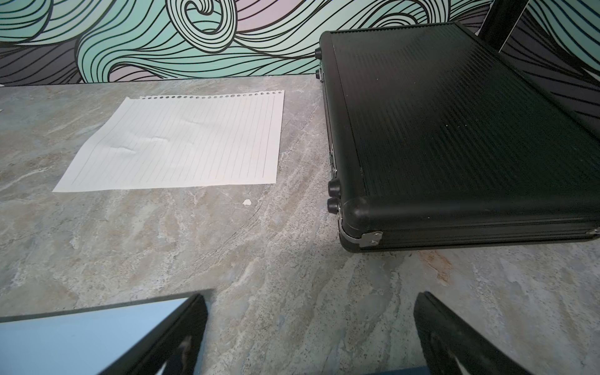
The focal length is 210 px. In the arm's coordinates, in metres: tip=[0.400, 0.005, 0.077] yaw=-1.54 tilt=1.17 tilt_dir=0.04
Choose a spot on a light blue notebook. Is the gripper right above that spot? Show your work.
Light blue notebook: pixel (81, 334)
Going straight down, the gripper lands at: (304, 331)
Gap right in the image ≈ -0.159 m
Gap up in the image ≈ -0.004 m
Image right, in the arm's axes = (cos(yaw), sin(yaw)) = (cos(-1.54), sin(-1.54)) = (0.031, -1.000)
Image up, in the arm's axes = (-sin(yaw), cos(yaw)) = (1.000, 0.031)
Move = gap right * image right + gap up * image up = -0.159 * (0.031, -1.000) + (-0.004) * (1.000, 0.031) = (-0.009, 0.159) m
New position = tip + move = (0.400, 0.005) + (-0.009, 0.159) = (0.391, 0.164) m
Distance to move = sqrt((-0.009)^2 + 0.159^2) = 0.159 m
Lined up (within 0.02 m)? 0.159 >= 0.02, so no
